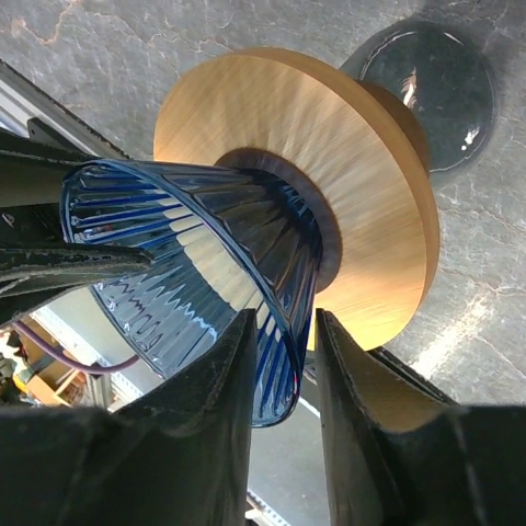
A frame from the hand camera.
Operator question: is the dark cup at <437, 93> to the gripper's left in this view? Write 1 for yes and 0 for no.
0
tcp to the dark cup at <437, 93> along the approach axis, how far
151 millimetres from the fingertips.
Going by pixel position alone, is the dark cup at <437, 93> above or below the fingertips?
The dark cup at <437, 93> appears above the fingertips in the 2D image.
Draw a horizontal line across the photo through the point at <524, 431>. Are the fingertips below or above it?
The fingertips appear above the point at <524, 431> in the photo.
